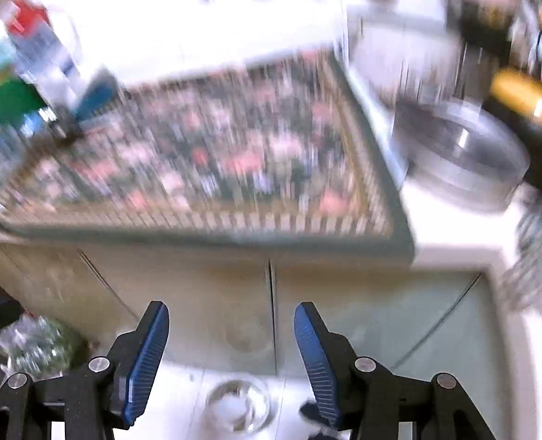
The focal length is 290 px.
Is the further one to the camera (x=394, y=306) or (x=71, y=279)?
(x=71, y=279)

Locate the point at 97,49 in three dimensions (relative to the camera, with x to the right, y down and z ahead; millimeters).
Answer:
(-486, -522, 623)

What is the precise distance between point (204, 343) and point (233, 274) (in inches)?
14.39

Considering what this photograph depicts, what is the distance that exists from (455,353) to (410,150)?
331 millimetres

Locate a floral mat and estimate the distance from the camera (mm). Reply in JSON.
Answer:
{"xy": [200, 163], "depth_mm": 419}

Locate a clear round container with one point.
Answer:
(237,405)

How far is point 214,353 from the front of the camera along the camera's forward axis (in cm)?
70.5

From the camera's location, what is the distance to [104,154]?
19.08 inches

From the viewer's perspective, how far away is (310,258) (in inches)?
12.19

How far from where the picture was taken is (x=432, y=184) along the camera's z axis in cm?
31.8

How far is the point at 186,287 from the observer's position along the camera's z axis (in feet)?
1.45

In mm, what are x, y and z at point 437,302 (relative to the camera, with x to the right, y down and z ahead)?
(279, 127, 400)

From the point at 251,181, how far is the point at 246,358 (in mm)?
535

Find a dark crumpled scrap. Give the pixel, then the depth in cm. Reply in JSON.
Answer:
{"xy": [323, 436], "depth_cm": 68.3}

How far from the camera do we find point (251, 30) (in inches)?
24.03

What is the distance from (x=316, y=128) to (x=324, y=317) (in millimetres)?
322

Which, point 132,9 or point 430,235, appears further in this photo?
point 132,9

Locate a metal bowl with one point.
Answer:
(461, 158)

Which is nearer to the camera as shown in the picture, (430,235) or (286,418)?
(430,235)

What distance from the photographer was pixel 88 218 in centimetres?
35.0

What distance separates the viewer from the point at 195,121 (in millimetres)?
533
